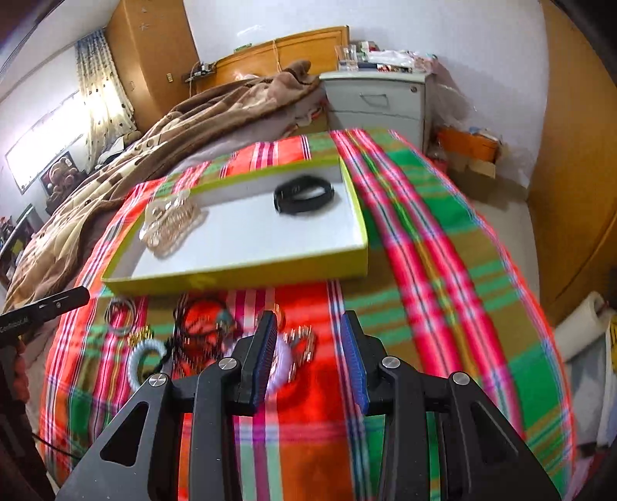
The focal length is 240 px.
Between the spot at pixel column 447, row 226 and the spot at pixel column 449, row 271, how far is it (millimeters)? 54 millimetres
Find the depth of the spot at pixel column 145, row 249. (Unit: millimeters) 261 millimetres
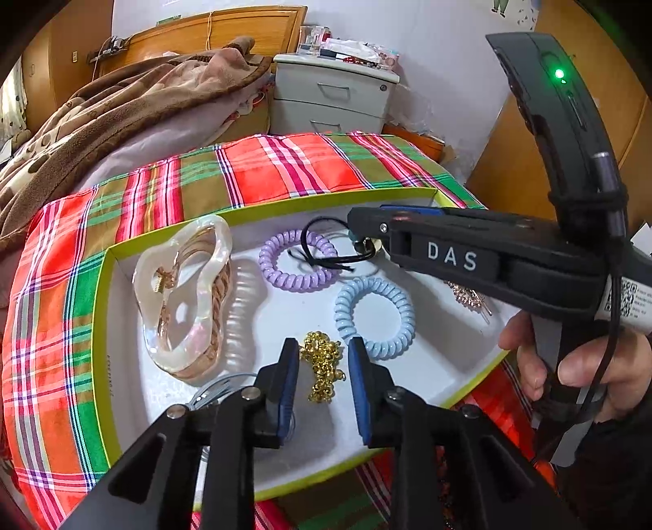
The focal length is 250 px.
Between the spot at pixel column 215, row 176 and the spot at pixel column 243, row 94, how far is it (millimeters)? 586 millimetres
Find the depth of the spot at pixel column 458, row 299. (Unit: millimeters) 173 millimetres
